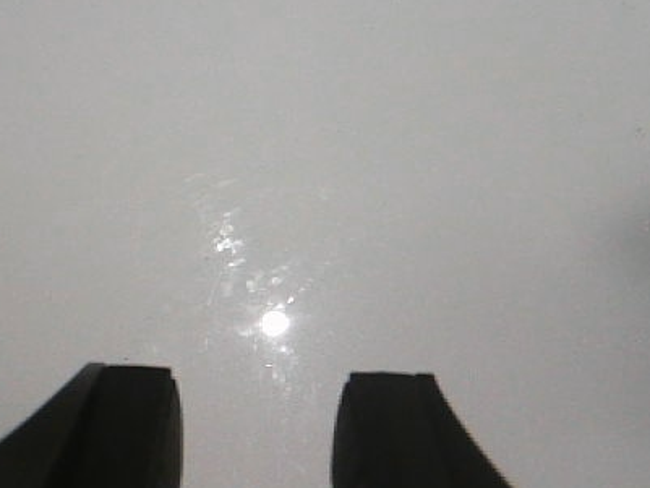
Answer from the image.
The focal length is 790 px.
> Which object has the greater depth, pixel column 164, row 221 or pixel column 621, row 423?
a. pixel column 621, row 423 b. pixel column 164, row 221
b. pixel column 164, row 221
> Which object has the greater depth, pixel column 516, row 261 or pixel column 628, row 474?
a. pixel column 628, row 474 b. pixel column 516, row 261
b. pixel column 516, row 261
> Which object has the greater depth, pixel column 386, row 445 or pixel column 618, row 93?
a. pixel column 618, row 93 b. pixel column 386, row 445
a. pixel column 618, row 93
